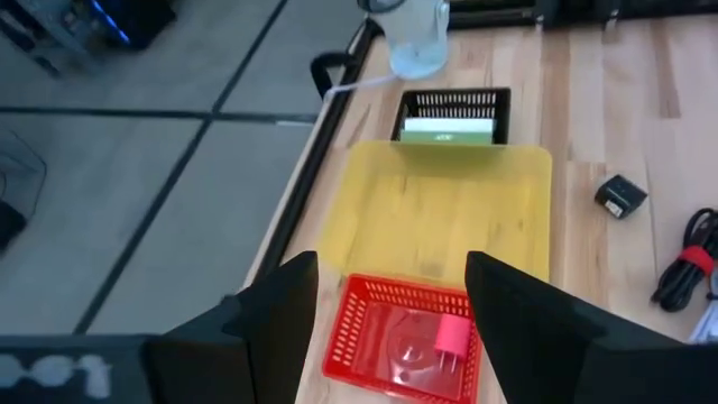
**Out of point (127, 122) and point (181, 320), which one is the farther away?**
point (127, 122)

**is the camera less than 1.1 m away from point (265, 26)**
no

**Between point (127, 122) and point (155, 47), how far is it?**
0.88 m

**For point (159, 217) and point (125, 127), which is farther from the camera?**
point (125, 127)

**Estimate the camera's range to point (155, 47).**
2.85 m

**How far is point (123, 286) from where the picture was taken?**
1.61 m

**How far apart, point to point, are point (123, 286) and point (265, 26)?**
1.95 m

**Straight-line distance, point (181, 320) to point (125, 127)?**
1.53 m

